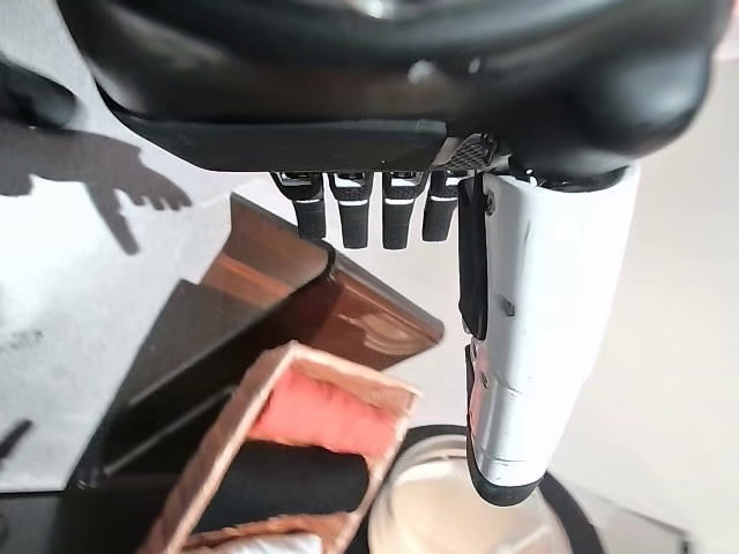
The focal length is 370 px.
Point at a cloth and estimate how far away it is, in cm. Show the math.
Location: (306, 410)
Edges: (321, 445), (331, 384)
Span in the image = sqrt((331 - 321)^2 + (445 - 384)^2) = 62 px
Physical span: about 7.1 cm
Depth = focal length * physical span / span in the image = 370 * 7.1 / 62 = 42.4 cm
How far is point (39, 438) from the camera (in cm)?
48.1
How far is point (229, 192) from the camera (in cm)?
60.1
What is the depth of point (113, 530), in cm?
47.3
